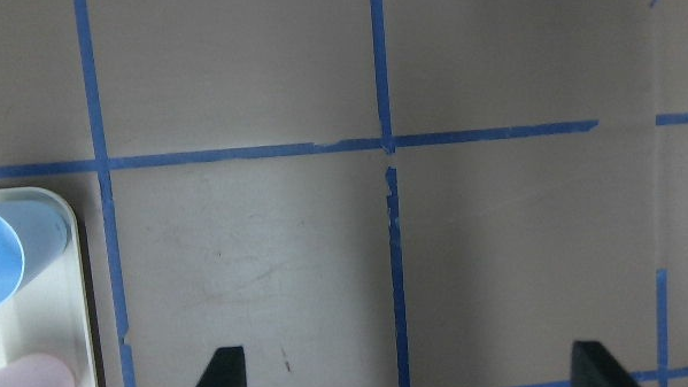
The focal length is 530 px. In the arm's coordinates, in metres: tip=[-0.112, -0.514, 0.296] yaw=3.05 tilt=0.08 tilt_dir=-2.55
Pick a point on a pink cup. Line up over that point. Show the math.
Pink cup: at (35, 386)
Going straight down, the gripper lands at: (360, 208)
Offset right in the picture ≈ -0.255 m
Offset up in the picture ≈ -0.124 m
Picture right, in the arm's axes = (cos(yaw), sin(yaw)) = (cos(3.05), sin(3.05)) = (-0.996, 0.091)
Picture up, in the arm's axes = (-sin(yaw), cos(yaw)) = (-0.091, -0.996)
Move = offset right × picture right + offset up × picture up = -0.255 × (-0.996, 0.091) + (-0.124) × (-0.091, -0.996) = (0.265, 0.100) m
New position = tip + move = (-0.112, -0.514) + (0.265, 0.100) = (0.153, -0.414) m
Length of the move = √(0.265² + 0.100²) = 0.283 m
Lined up before moving (within 0.02 m)? 0.283 ≥ 0.02, so no
